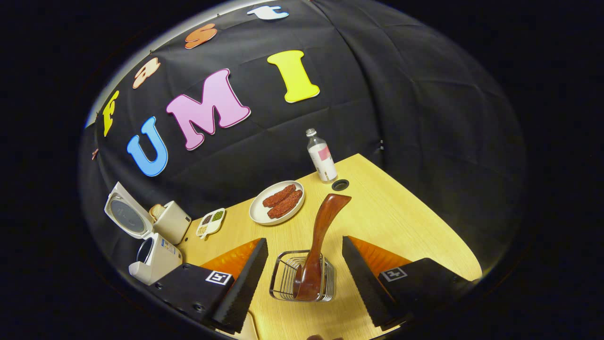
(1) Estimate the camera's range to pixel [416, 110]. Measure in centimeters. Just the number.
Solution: 42.8
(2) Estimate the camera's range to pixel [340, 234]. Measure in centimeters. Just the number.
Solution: 28.0
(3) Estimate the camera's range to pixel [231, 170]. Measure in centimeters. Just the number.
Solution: 61.6
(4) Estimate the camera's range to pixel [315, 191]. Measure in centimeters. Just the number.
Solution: 44.4
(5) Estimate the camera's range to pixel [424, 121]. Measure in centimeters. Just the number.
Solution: 41.9
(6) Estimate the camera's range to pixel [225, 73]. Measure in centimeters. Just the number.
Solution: 43.4
